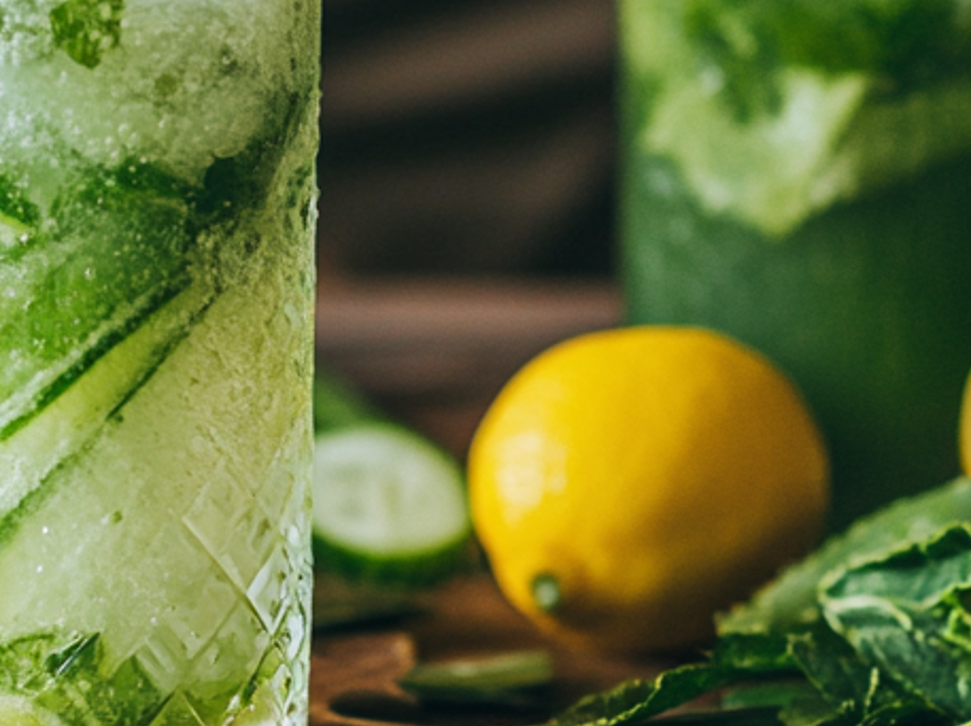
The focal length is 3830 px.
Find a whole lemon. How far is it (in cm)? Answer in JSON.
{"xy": [644, 482], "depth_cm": 69.3}
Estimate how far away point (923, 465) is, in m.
0.77
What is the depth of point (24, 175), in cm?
59.9
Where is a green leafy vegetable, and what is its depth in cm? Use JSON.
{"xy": [825, 644], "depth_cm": 65.0}
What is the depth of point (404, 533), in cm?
74.3
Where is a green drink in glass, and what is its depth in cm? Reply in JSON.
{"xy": [62, 262], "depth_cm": 60.0}
